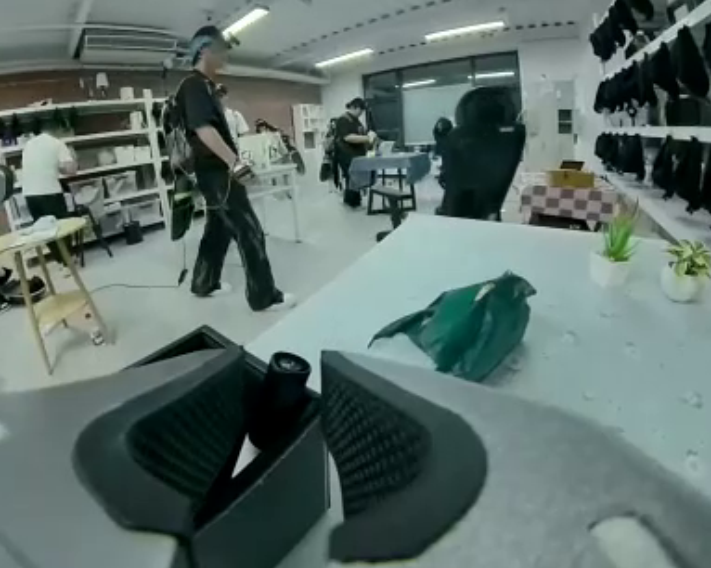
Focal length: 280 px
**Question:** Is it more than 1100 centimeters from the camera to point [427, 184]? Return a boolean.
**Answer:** false

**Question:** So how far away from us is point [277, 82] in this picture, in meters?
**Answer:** 4.049

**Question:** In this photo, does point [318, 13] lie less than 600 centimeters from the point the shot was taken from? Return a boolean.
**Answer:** true

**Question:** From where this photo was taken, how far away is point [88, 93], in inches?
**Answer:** 73.9

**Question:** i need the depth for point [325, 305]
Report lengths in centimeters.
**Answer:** 39.0

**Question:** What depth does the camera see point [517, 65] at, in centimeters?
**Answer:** 369.7

